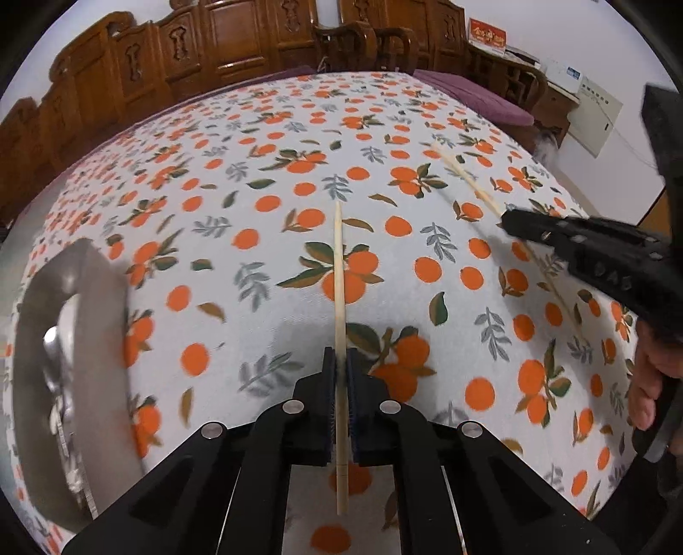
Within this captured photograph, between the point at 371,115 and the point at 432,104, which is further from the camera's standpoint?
the point at 432,104

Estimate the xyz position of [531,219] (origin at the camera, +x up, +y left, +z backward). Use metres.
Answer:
(0.044, -0.118, -0.127)

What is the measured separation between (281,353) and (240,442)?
0.08 meters

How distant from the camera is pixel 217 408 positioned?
0.13 metres

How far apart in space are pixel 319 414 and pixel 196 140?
1.240ft

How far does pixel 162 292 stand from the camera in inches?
6.46

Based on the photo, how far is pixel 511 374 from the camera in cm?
13.7

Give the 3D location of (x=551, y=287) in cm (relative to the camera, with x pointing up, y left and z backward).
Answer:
(0.2, -17.7, -16.9)

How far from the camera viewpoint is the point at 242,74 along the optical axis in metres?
0.76

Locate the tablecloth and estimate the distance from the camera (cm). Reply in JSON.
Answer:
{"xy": [256, 205], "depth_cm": 20.6}

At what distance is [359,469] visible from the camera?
0.373 ft

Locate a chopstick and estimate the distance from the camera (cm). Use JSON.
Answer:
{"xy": [338, 273], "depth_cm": 17.1}

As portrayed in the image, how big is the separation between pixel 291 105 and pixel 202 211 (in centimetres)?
25.4

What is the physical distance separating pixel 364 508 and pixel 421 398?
70mm

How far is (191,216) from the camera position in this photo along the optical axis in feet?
0.67

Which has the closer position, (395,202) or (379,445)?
(379,445)

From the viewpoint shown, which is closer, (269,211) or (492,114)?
(269,211)

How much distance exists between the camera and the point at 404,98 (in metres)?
0.35

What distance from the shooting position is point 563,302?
0.532 feet
